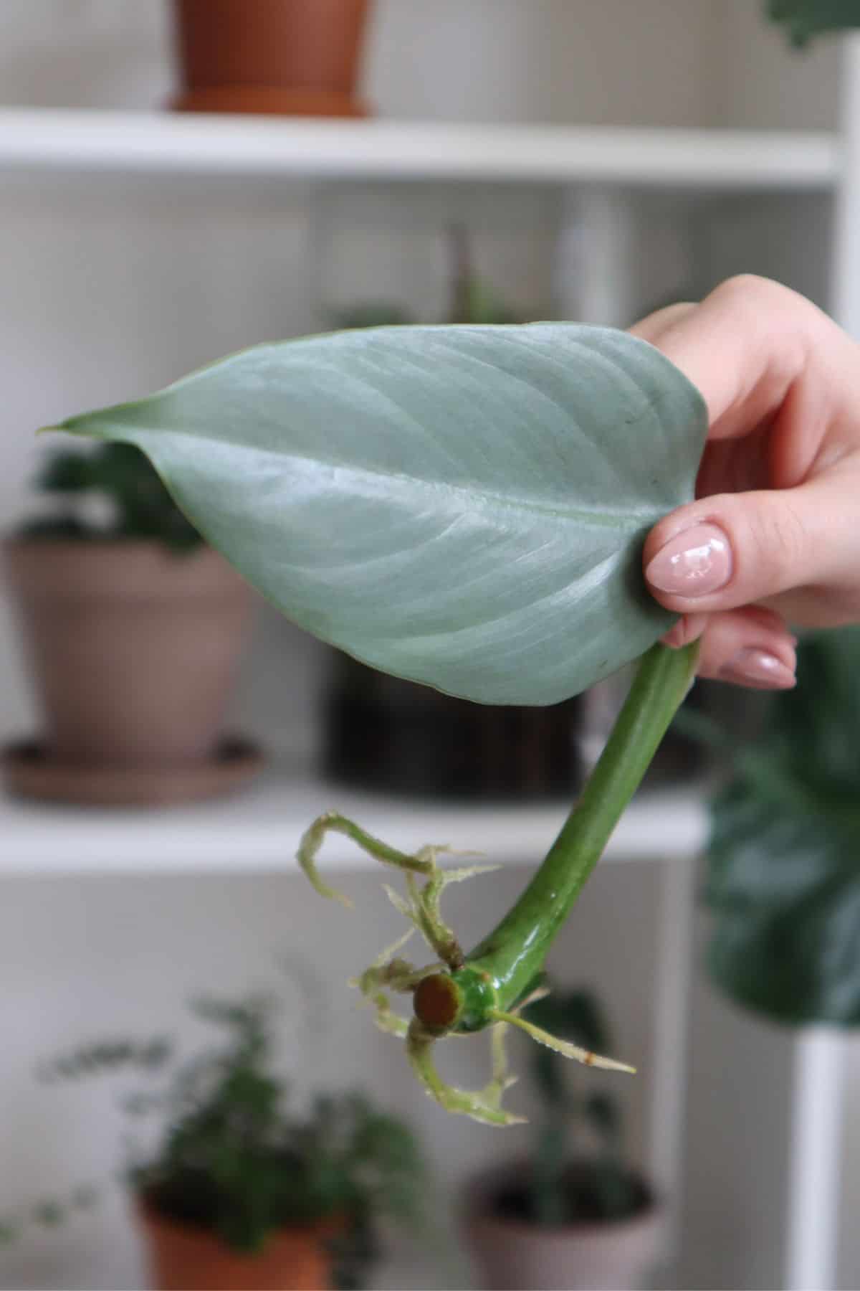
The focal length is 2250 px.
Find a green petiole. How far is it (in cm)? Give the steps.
Pixel: (532, 914)
Edge pixels: (408, 1050), (690, 647)
Span in pixels = √((690 − 408)² + (1050 − 647)²) = 492 px
Real span ≈ 7.3 cm
Distance from the camera = focal length × real span ÷ span in pixels = 2250 × 7.3 ÷ 492 = 33.4 cm
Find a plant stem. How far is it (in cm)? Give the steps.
Pixel: (575, 840)
Edge pixels: (471, 1026), (695, 643)
Span in pixels = √((695 − 471)² + (1026 − 643)²) = 444 px
Real span ≈ 6.7 cm
Distance from the camera = focal length × real span ÷ span in pixels = 2250 × 6.7 ÷ 444 = 34.0 cm
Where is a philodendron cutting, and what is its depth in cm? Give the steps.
Pixel: (455, 574)
Edge pixels: (398, 329), (513, 1117)
Span in pixels = √((513 − 398)² + (1117 − 329)²) = 796 px
Real span ≈ 11.5 cm
Distance from the camera = focal length × real span ÷ span in pixels = 2250 × 11.5 ÷ 796 = 32.5 cm
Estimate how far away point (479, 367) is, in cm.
32.2
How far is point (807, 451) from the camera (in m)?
0.507
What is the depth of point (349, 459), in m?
0.307
